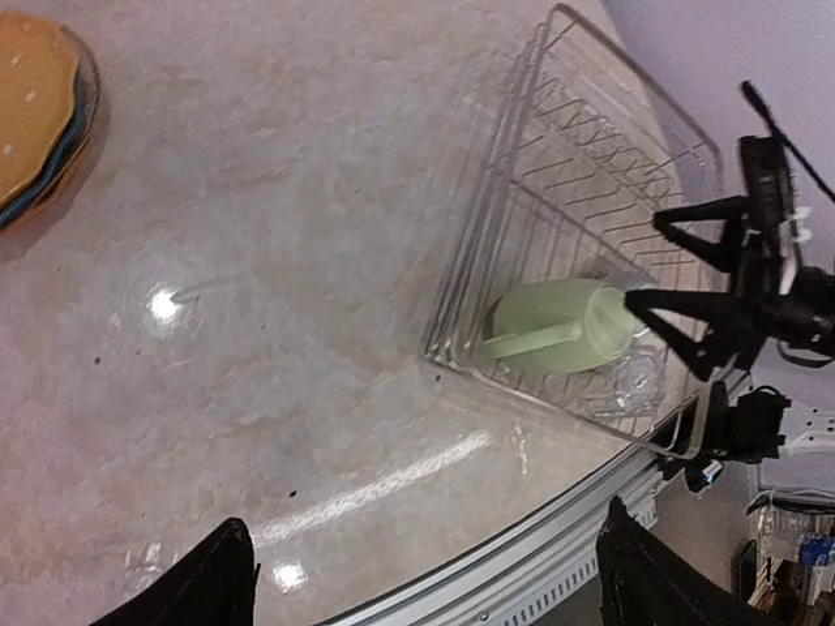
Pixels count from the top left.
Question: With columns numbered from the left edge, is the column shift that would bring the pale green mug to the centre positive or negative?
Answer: Negative

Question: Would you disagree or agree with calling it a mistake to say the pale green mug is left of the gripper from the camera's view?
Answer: Agree

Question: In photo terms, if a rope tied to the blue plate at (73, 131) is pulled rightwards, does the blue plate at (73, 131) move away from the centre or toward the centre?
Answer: Toward the centre

